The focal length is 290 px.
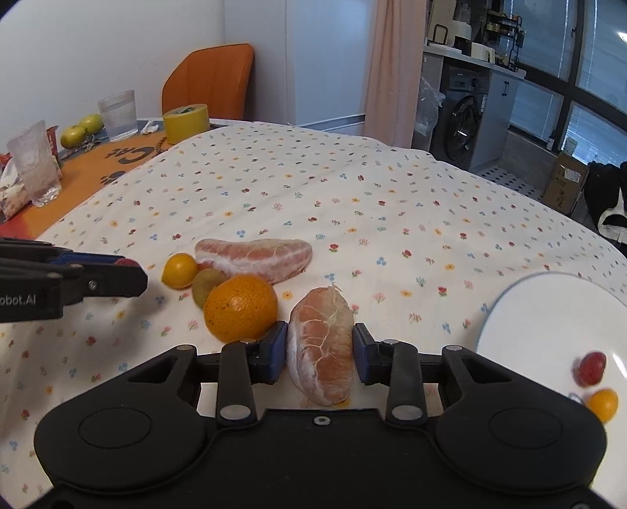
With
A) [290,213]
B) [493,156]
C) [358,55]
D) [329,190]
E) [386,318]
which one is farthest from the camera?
[493,156]

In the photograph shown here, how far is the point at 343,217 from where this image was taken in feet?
0.870

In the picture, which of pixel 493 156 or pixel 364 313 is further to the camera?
pixel 493 156

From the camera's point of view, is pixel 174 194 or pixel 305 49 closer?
pixel 174 194

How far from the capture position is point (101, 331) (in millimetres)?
161

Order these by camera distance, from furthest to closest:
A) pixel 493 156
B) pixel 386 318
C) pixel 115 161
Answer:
pixel 493 156 > pixel 115 161 > pixel 386 318

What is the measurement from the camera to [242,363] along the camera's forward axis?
0.079 meters

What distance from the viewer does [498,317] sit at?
0.141 meters

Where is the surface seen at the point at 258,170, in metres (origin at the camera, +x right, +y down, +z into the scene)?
(-0.076, -0.105, 0.332)

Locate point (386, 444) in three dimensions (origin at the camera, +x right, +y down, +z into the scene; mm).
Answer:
(13, 36, 48)

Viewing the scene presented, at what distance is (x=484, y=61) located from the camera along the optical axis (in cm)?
126.6

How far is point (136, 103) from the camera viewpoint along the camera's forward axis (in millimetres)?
924

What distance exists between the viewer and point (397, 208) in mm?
277

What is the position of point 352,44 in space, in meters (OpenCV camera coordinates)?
(0.106, -0.750, 0.819)

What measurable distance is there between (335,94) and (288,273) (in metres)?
0.937

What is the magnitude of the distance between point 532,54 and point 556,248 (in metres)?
2.635

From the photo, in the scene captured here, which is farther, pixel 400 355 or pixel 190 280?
pixel 190 280

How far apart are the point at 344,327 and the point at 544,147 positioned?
2.718 meters

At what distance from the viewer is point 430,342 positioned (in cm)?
16.7

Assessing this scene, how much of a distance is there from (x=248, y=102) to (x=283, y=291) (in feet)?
3.439

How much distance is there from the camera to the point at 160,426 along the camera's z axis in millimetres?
46

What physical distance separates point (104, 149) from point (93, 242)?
1.261 ft

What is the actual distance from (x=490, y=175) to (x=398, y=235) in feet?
7.693
